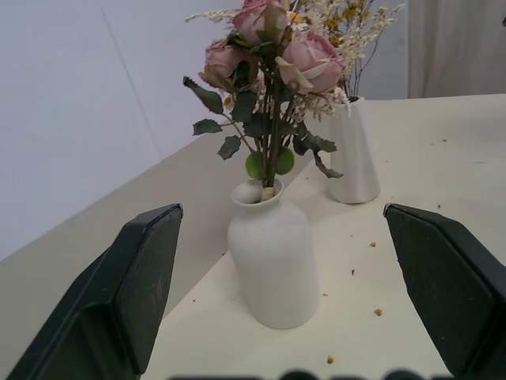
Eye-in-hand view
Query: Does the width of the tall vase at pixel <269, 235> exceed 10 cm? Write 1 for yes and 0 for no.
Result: 0
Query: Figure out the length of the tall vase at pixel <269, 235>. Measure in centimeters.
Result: About 14.7 cm.
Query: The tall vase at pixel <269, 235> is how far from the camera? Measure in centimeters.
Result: About 26.3 cm.
